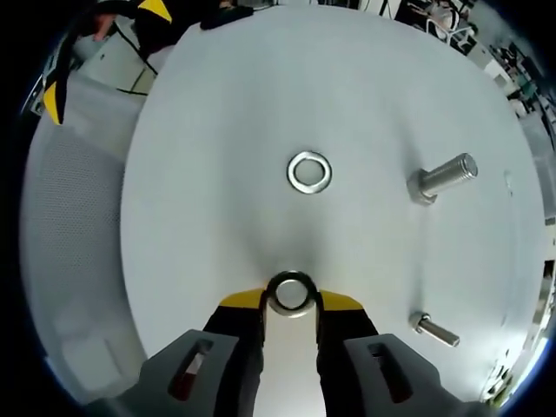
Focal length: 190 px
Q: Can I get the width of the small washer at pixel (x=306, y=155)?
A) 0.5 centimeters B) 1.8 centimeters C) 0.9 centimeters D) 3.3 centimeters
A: D) 3.3 centimeters
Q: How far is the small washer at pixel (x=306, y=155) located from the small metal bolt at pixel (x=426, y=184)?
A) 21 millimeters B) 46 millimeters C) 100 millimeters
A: C) 100 millimeters
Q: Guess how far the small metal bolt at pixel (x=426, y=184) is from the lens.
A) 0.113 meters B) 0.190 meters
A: A) 0.113 meters
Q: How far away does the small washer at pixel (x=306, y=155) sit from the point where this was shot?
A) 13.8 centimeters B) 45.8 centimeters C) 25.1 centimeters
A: A) 13.8 centimeters
